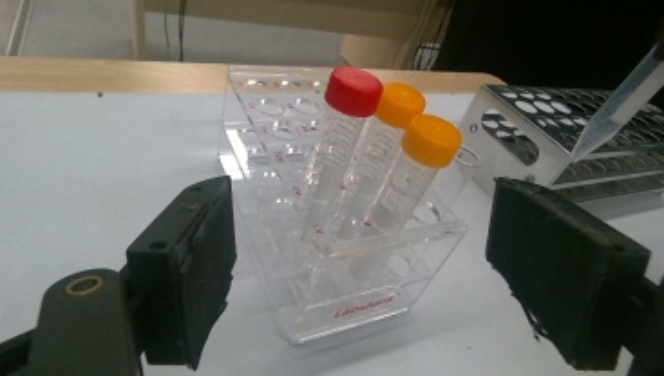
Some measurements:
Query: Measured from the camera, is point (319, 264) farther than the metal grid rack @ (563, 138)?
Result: no
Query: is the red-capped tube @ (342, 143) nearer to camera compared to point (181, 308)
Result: no
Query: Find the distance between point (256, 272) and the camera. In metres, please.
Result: approximately 0.224 metres
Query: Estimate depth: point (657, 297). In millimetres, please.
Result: approximately 63 millimetres
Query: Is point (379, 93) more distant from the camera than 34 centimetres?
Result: no
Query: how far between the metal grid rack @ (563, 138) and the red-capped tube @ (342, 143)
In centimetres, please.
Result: approximately 22.5 centimetres
